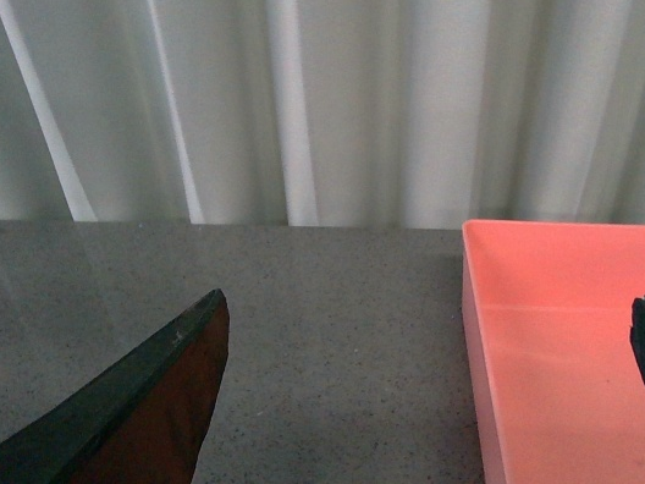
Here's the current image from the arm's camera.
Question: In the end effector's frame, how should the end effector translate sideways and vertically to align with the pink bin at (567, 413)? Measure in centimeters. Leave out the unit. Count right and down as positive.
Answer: [14.9, 29.5]

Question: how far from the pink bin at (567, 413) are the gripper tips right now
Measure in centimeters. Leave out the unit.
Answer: 38.0

